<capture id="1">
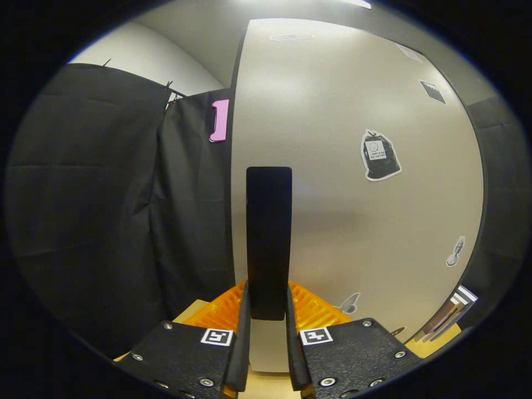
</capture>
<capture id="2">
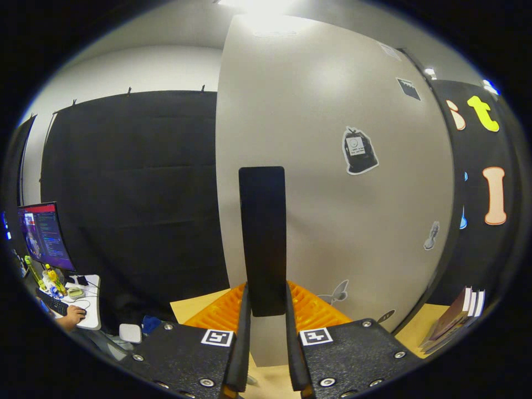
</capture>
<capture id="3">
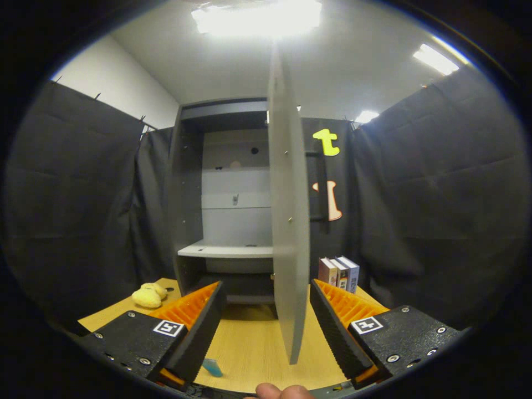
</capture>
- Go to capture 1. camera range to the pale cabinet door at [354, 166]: 147 mm.
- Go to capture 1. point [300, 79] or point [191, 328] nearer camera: Point [191, 328].
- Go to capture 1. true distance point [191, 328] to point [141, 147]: 1182 mm.
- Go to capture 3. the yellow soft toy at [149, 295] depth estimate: 529 mm.
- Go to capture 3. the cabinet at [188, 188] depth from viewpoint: 666 mm.
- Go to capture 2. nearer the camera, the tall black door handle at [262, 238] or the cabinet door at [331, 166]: The tall black door handle.
